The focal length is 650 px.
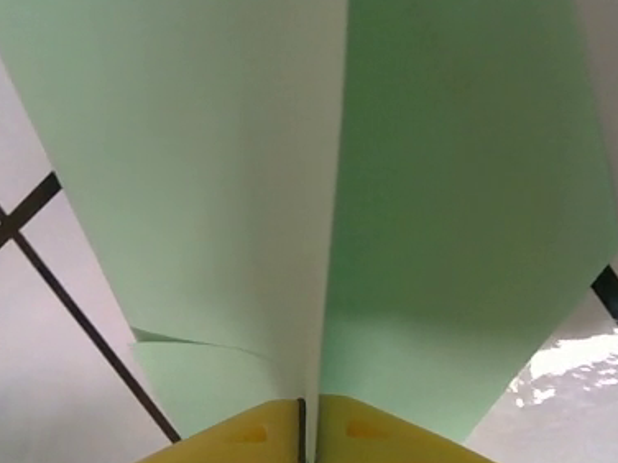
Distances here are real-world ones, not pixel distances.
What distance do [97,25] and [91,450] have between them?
0.359 feet

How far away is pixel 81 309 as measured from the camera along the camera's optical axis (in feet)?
0.47

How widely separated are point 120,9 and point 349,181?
0.157 ft

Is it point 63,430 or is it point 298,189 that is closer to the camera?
point 298,189

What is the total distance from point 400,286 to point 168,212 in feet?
0.15

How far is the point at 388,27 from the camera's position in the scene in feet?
0.29

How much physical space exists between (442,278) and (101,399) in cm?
9.3

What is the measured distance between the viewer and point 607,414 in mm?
102

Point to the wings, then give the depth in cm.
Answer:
(181, 74), 10.6 cm

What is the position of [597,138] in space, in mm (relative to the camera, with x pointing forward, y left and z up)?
(84, -37, 12)

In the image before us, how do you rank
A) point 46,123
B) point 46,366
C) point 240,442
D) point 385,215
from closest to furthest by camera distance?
1. point 240,442
2. point 385,215
3. point 46,123
4. point 46,366

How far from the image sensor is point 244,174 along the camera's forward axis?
0.11 m

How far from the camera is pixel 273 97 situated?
10.1 cm

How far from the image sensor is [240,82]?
102 mm

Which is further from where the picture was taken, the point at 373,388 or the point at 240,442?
the point at 373,388

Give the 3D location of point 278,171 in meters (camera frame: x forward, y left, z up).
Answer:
(0.106, 0.005, 0.010)

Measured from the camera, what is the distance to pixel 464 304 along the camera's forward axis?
0.10 meters

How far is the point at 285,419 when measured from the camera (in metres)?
0.08
